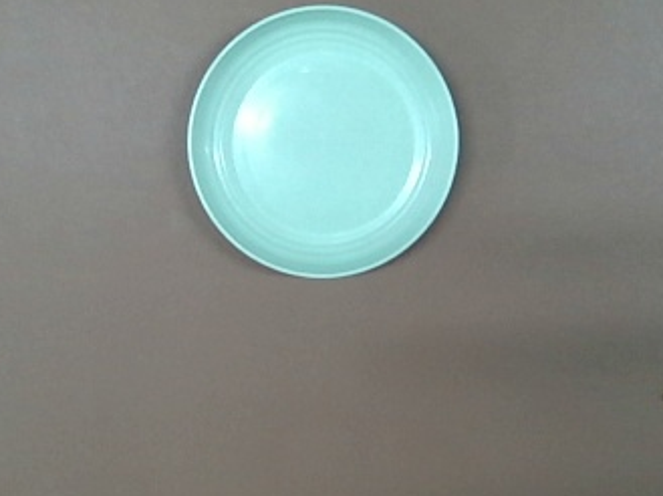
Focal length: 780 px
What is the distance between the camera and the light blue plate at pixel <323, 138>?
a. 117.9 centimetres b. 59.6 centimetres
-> b
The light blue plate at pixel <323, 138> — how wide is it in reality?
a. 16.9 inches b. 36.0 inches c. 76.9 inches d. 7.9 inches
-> d
